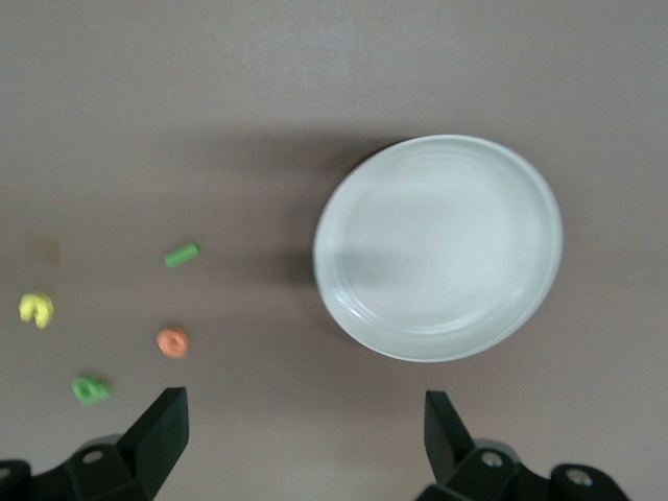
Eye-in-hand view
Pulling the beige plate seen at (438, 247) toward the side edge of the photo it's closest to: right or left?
right
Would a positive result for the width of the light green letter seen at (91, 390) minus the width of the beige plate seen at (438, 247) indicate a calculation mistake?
yes
